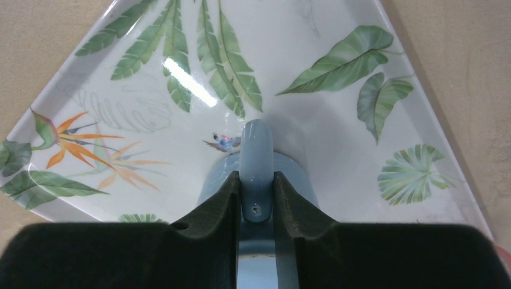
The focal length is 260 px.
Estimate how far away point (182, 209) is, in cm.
24.8
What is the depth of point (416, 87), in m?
0.162
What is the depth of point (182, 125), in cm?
19.3
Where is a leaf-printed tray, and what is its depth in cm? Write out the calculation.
Pixel: (181, 68)
Opposite edges: (32, 104), (436, 118)
Size in pixels = √((436 − 32)² + (118 − 104)²) = 404 px
Physical size ≈ 26.6 cm
Depth = focal length × physical size / size in pixels = 260 × 26.6 / 404 = 17.1 cm
